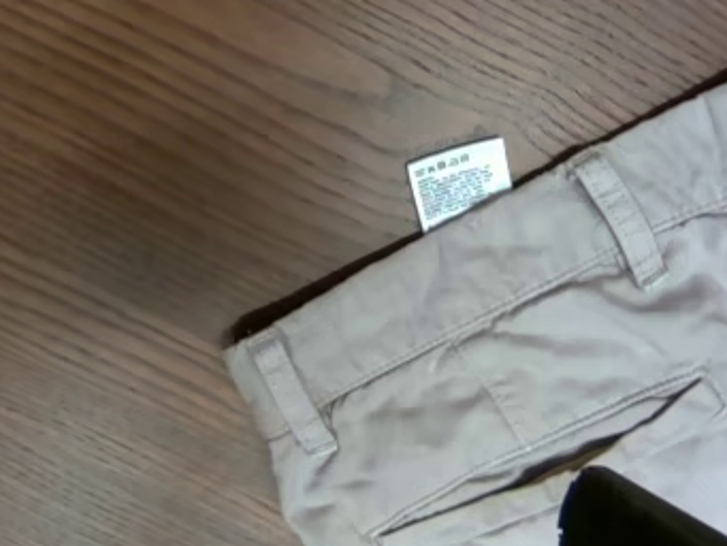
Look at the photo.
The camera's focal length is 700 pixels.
(1) Is the beige shorts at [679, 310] to the gripper's left or to its right?
Solution: right
(2) Looking at the gripper, is the small white label off to its left or its right?
Solution: right
(3) depth of the small white label
I need it in cm.
Solution: 25.9 centimetres
